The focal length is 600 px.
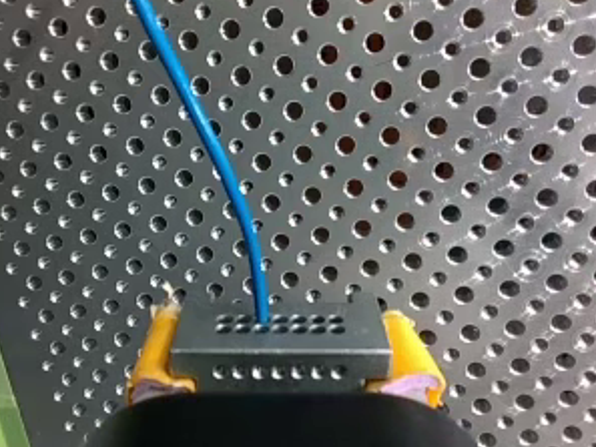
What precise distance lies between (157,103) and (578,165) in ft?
0.621

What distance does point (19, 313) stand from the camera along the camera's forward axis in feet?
1.088

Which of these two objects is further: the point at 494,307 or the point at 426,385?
the point at 494,307

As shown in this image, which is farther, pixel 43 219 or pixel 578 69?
pixel 43 219

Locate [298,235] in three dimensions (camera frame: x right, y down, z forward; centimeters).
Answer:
(0.0, 0.6, 29.2)

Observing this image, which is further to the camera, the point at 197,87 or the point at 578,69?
the point at 197,87

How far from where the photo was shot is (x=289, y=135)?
279mm

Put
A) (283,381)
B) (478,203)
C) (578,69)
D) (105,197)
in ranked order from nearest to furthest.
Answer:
(283,381), (578,69), (478,203), (105,197)

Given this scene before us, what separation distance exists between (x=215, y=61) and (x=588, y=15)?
15.6 cm

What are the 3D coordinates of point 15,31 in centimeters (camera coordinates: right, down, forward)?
(-13.4, -9.1, 28.5)

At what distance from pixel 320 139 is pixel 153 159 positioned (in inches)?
3.23

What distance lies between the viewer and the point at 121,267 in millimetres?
313

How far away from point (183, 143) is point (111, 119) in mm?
37

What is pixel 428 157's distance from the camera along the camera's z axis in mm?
272

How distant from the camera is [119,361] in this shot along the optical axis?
12.98 inches

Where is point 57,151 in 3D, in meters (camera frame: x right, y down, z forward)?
(-0.121, -0.036, 0.300)

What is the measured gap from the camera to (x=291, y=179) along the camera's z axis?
29.1cm

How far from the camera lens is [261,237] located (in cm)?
29.5

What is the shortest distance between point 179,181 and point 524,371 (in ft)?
0.628

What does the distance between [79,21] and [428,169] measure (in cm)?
17.4

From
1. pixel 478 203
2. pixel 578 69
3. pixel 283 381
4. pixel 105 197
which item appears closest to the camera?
pixel 283 381

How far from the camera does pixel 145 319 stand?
0.320 meters

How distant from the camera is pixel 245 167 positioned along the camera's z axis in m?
0.287
